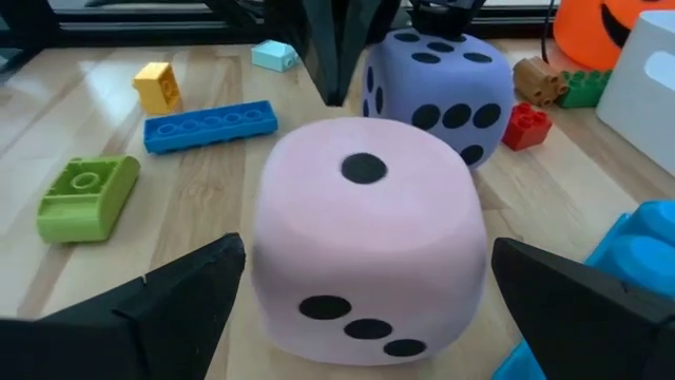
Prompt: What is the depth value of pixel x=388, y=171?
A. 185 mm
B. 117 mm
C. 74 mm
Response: B

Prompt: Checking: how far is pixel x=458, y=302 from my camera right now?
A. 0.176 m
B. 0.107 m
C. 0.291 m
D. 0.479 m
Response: B

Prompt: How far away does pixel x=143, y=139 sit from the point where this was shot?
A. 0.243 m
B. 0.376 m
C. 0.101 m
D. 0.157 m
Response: A

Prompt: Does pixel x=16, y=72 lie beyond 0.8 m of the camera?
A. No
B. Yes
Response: A

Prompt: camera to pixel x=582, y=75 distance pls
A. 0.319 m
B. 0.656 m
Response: A

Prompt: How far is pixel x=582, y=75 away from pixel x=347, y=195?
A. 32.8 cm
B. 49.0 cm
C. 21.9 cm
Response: A

